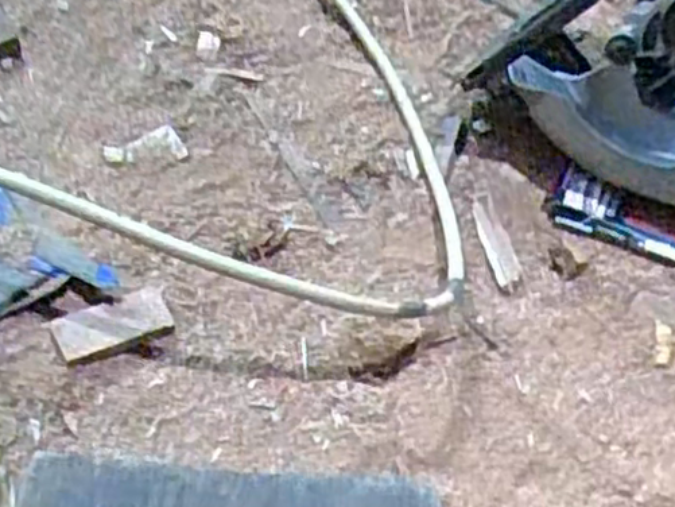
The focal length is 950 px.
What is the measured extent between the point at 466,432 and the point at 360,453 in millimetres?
66

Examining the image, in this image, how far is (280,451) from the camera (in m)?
0.496

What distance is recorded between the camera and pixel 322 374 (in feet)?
1.725

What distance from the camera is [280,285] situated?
0.466m

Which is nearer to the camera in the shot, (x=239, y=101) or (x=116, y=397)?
(x=116, y=397)

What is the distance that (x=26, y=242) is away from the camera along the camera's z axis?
1.798ft

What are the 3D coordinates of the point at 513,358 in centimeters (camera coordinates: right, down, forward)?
(10.0, 5.9, 54.4)

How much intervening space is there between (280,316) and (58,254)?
0.133 m

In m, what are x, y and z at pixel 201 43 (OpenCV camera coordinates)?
(-0.095, -0.146, 0.660)

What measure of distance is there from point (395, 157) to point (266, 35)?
141mm

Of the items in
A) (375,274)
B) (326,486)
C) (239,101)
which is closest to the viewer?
(326,486)

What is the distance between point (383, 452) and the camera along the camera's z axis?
0.496m

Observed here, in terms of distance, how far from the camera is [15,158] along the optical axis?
24.04 inches

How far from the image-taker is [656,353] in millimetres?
554

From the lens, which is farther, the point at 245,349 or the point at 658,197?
the point at 658,197

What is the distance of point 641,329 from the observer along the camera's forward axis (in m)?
0.561

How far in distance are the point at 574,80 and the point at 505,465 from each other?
0.242m

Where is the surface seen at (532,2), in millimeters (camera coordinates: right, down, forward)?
(146, -187, 713)

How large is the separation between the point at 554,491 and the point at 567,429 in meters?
0.037

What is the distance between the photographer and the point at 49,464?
1.458ft

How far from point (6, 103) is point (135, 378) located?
0.241m

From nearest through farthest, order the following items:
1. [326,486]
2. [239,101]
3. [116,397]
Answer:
[326,486]
[116,397]
[239,101]

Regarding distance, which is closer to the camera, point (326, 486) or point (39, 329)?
point (326, 486)
